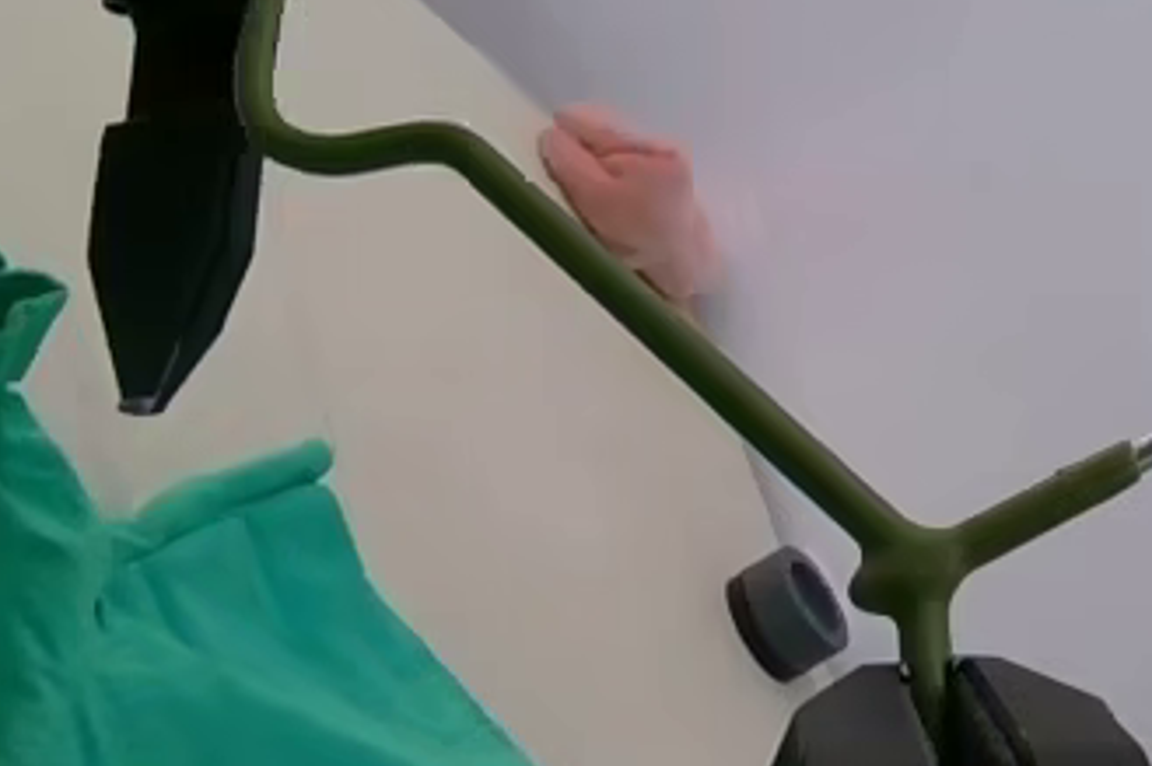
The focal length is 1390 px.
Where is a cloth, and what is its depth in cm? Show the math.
Pixel: (632, 187)
Edge pixels: (559, 112), (720, 273)
Size in the image = √((720 − 559)² + (273 − 112)²) = 228 px
Real size ≈ 15.7 cm
Depth = focal length × real size / size in the image = 1390 × 15.7 / 228 = 95.7 cm
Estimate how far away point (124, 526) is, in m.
0.352
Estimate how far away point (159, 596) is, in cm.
33.6
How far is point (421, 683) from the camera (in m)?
0.421
